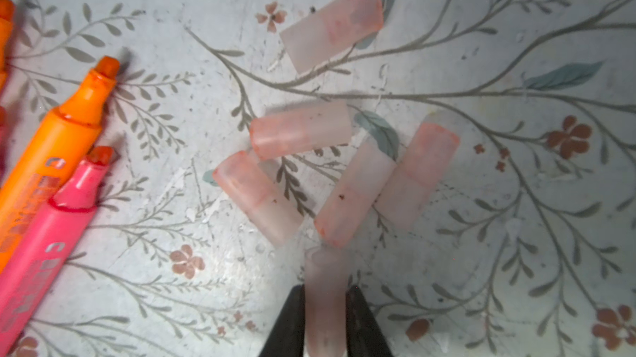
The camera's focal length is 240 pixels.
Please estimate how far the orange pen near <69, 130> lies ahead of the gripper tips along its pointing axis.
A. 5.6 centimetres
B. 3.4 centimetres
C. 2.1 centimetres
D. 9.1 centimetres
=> C.
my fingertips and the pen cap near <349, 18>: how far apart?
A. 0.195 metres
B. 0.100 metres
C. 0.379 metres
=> B.
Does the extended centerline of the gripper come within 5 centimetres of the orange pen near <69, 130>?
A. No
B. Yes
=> A.
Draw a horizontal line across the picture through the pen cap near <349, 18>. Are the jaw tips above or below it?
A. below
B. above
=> A.
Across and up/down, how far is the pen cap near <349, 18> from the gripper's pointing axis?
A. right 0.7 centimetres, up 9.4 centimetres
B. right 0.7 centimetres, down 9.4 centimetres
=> A.
